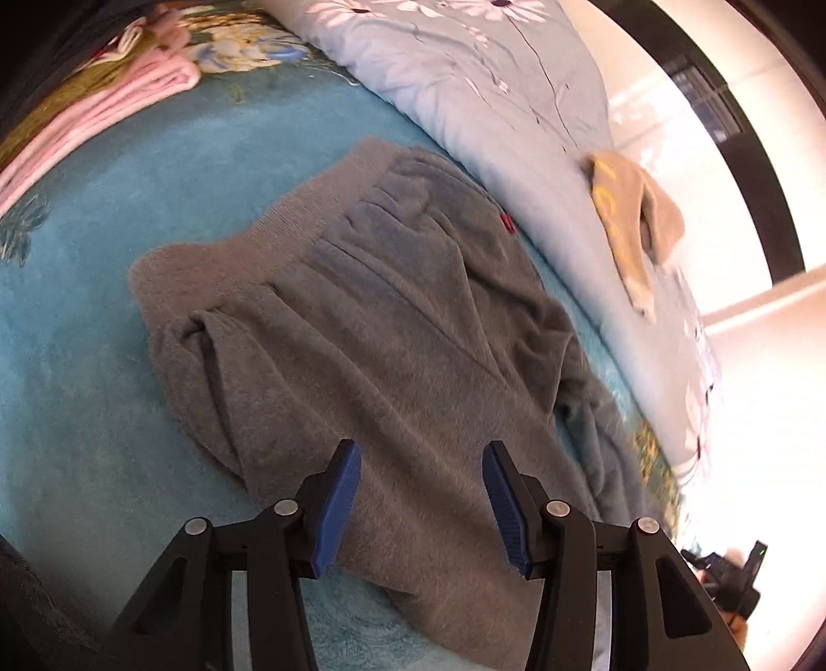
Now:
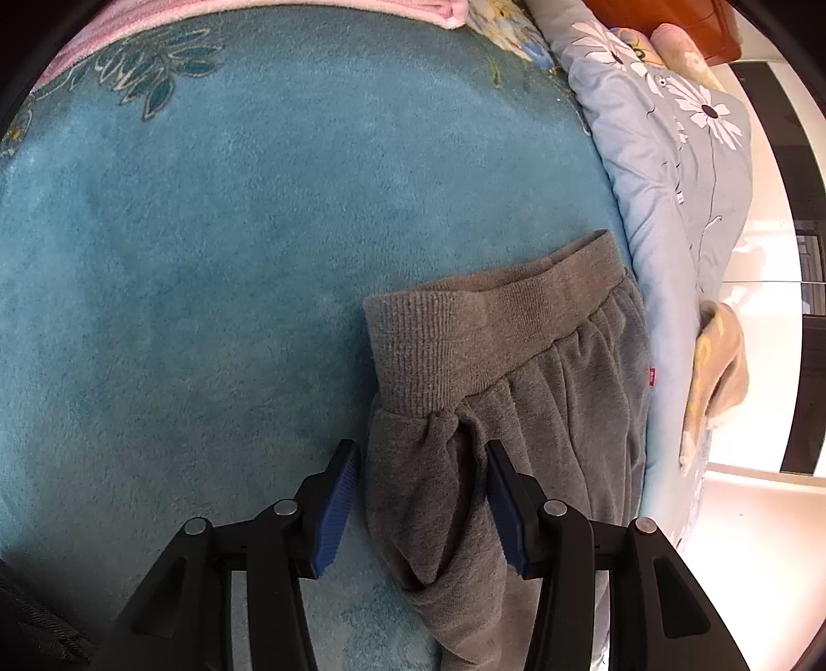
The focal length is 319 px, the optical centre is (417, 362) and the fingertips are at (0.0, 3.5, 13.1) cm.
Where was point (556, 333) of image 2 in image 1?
[317, 229]
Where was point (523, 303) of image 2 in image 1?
[269, 232]
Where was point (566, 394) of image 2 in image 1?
[366, 268]
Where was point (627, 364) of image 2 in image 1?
[456, 220]
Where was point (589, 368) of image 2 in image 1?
[381, 238]
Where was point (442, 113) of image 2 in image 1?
[188, 152]
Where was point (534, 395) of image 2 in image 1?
[305, 290]
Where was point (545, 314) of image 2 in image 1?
[295, 223]
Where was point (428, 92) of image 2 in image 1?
[175, 145]
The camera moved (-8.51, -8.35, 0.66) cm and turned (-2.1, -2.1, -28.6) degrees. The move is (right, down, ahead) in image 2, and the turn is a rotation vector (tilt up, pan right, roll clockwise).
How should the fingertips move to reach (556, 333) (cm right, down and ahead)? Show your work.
Same point in image 1: (317, 229)
Lens distortion: too large to triangulate
Estimated depth: about 16.2 cm
Right of the camera: about 7.6 cm
Down from the camera: about -1.6 cm
From the fingertips = (right, down, depth) - fingertips = (7.6, -1.6, 16.2) - (0.0, 3.5, 13.1) = (7.6, -5.1, 3.1) cm
Between the fingers? no
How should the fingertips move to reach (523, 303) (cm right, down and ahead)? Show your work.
Same point in image 1: (269, 232)
Lens distortion: too large to triangulate
Estimated depth: about 14.9 cm
Right of the camera: about 5.2 cm
Down from the camera: about -2.9 cm
From the fingertips = (right, down, depth) - fingertips = (5.2, -2.9, 14.9) - (0.0, 3.5, 13.1) = (5.2, -6.4, 1.8) cm
Between the fingers? no
